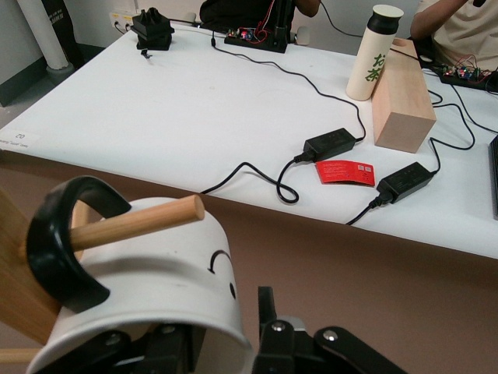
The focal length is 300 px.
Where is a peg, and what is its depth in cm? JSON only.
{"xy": [136, 224], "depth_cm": 11.0}
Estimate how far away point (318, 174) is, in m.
0.597
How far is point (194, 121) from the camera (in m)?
0.672
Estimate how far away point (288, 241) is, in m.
0.488
